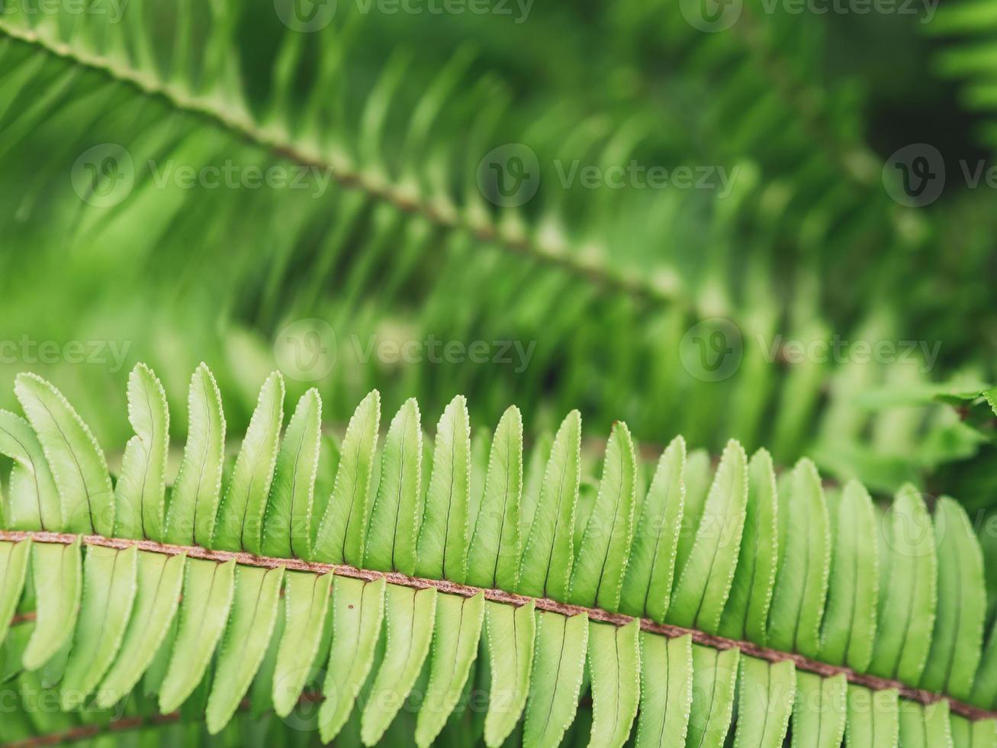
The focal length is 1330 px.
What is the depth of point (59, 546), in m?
0.21
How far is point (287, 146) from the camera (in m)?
0.29
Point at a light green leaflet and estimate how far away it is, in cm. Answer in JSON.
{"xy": [956, 604], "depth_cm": 23.5}
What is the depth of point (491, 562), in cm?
22.2
